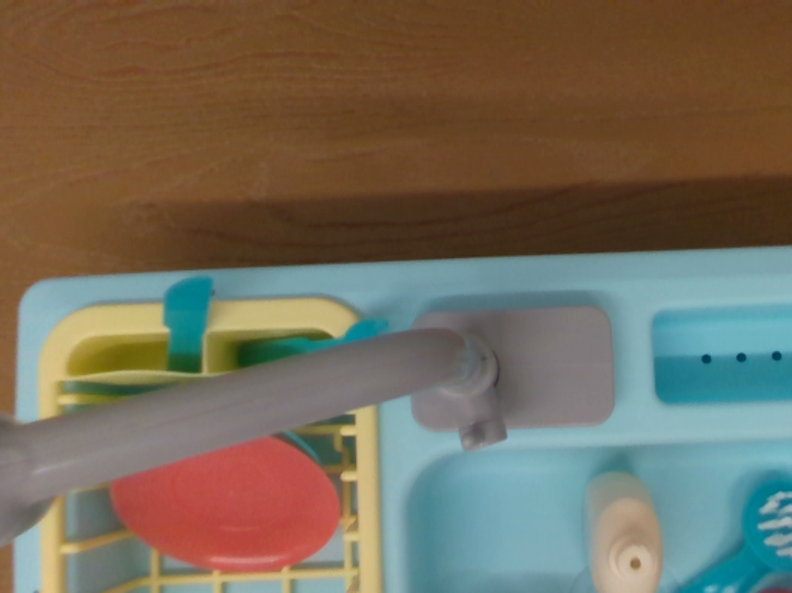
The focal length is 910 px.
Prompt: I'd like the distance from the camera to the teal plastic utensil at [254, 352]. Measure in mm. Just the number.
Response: 416

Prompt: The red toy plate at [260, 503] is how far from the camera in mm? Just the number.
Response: 419

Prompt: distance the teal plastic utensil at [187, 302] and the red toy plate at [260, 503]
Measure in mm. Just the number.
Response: 108

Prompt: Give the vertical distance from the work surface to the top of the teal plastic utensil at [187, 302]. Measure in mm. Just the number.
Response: 151

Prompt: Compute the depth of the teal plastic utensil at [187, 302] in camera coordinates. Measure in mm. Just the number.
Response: 356

